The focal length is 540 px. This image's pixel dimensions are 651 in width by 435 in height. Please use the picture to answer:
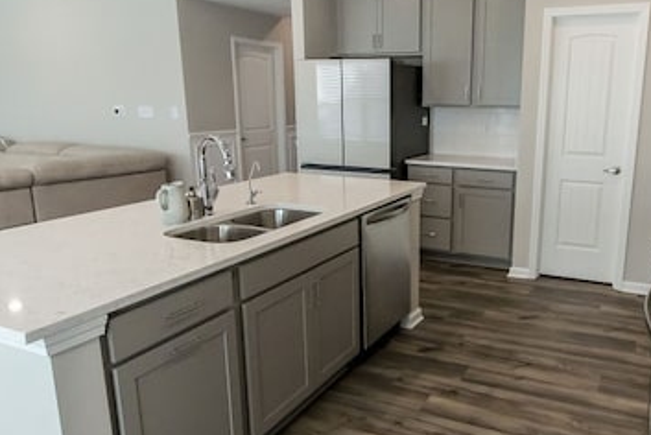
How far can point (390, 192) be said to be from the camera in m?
3.09

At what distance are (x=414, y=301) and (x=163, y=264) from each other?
1946mm

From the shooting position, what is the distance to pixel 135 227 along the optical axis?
2.39 m

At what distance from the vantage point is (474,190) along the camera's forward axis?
14.4 feet

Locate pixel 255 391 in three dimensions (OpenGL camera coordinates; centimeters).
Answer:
(-26, -68, -217)

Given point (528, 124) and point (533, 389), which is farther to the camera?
point (528, 124)

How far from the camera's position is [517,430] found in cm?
232

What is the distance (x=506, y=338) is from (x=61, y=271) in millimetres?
2428

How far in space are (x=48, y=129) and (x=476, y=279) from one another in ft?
18.3

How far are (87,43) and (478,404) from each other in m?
5.86

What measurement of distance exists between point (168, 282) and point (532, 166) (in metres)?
3.11

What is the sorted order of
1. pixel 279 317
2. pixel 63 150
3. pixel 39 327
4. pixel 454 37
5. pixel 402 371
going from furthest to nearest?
pixel 63 150
pixel 454 37
pixel 402 371
pixel 279 317
pixel 39 327

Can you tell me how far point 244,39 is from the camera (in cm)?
660

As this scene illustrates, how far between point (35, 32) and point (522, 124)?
5741 millimetres

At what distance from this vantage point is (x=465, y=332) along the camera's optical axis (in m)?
3.30

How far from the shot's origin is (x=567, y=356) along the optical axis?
115 inches

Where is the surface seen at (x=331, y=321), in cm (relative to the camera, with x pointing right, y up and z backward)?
(4, -50, -262)

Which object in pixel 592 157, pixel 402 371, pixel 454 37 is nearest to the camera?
pixel 402 371

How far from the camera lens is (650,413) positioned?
222 cm

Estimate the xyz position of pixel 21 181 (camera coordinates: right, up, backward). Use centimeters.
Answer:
(-234, 28, -469)

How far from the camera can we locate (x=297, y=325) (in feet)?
7.79

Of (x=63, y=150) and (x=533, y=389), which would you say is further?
(x=63, y=150)

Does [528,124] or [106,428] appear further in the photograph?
[528,124]
